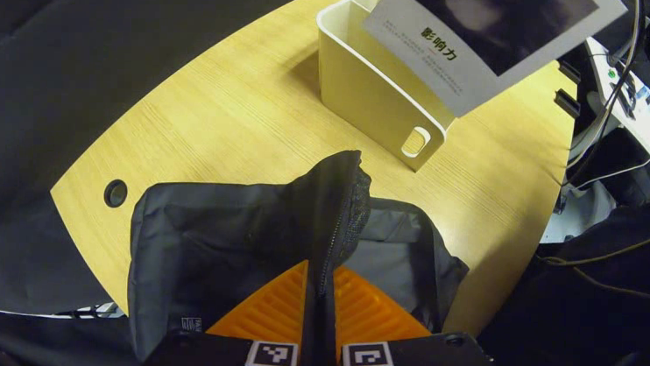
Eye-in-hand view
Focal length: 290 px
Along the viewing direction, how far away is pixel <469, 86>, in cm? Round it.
approx. 26 cm
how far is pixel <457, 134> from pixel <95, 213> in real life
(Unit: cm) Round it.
approx. 68 cm
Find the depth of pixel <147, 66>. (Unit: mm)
approx. 388 mm
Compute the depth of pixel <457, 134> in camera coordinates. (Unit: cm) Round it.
approx. 46 cm
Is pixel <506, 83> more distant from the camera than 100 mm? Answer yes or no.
yes
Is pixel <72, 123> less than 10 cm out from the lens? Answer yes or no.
no
